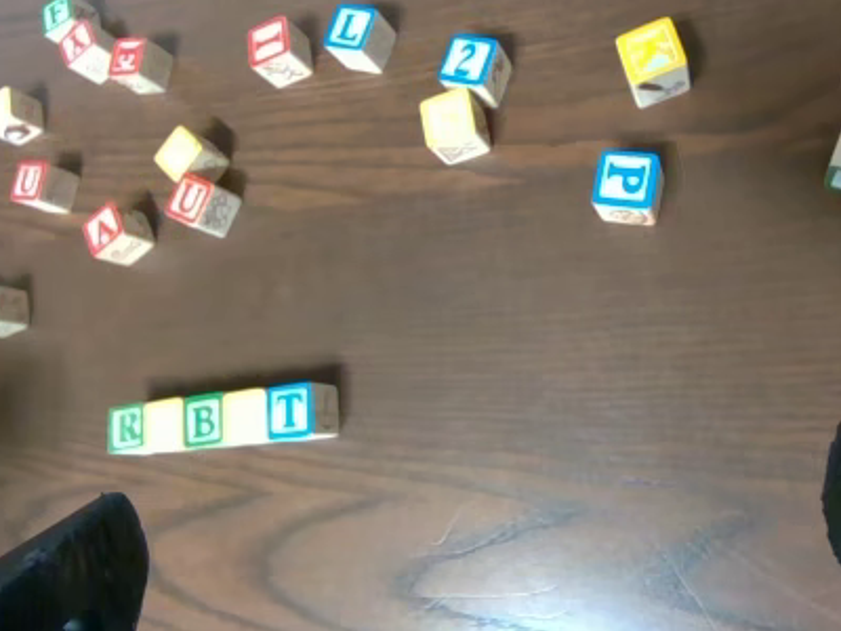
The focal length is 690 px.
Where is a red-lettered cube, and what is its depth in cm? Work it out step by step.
Pixel: (276, 41)
Endpoints: (251, 67), (306, 39)
Span in pixels = sqrt((306 - 251)**2 + (67 - 39)**2) = 62 px
True span ~ 4.1 cm
Depth = focal length * true span / span in pixels = 690 * 4.1 / 62 = 45.6 cm
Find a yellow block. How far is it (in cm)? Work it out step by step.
Pixel: (650, 43)
Endpoints: (624, 61), (678, 40)
Span in pixels = sqrt((678 - 624)**2 + (61 - 40)**2) = 58 px
True span ~ 2.9 cm
Depth = focal length * true span / span in pixels = 690 * 2.9 / 58 = 34.5 cm
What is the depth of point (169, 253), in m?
0.480
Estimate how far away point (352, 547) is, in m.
0.384
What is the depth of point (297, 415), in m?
0.379
